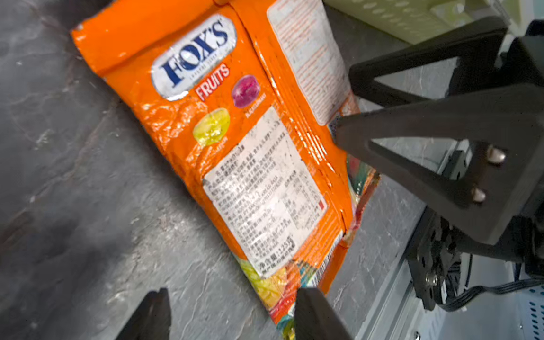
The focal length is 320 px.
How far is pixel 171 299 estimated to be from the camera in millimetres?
137

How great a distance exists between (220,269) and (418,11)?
21.1 cm

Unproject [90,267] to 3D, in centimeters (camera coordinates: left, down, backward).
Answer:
(6.5, 3.2, -11.0)

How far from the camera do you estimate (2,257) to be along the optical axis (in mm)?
89

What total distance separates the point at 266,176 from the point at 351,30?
0.159 m

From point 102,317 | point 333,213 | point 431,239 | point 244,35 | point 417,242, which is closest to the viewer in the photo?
point 102,317

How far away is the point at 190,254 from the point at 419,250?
0.800ft

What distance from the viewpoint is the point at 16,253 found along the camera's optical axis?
0.092 metres

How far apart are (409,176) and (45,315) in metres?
0.164

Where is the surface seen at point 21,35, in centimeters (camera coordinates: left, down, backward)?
(8.1, -4.0, -8.8)

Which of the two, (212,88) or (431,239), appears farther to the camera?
(431,239)

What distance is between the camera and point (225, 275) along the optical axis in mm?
160

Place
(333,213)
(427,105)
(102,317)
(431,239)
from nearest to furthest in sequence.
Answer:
1. (102,317)
2. (427,105)
3. (333,213)
4. (431,239)

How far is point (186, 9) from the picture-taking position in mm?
118

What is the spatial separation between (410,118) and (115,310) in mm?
146

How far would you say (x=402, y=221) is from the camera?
315 mm

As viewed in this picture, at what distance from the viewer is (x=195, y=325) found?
0.147m

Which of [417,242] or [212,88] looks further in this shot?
[417,242]

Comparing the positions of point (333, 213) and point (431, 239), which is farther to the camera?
point (431, 239)

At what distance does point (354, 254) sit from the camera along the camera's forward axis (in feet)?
0.827

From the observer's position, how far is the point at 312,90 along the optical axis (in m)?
0.166

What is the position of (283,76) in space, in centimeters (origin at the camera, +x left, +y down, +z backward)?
(-0.5, -4.3, -15.3)
